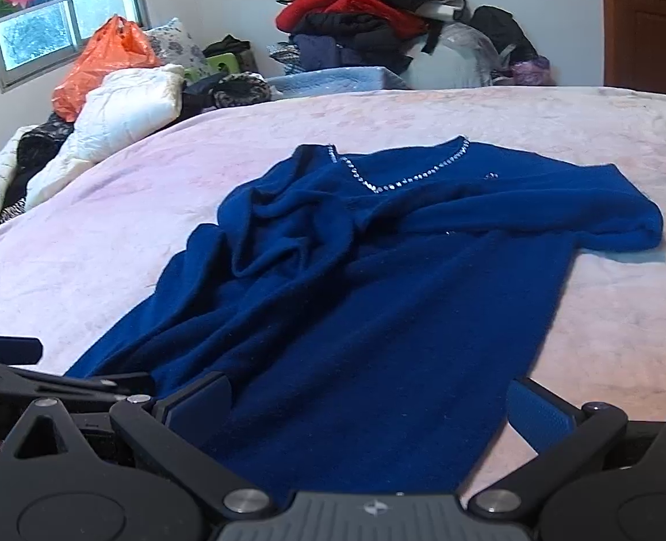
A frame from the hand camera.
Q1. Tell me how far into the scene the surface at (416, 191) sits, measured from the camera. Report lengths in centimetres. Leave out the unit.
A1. 37.6

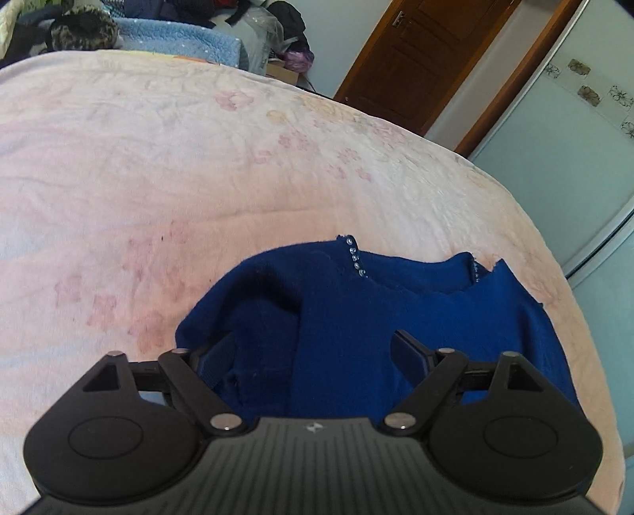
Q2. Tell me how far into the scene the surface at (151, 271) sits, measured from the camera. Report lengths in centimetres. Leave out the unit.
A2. 15.1

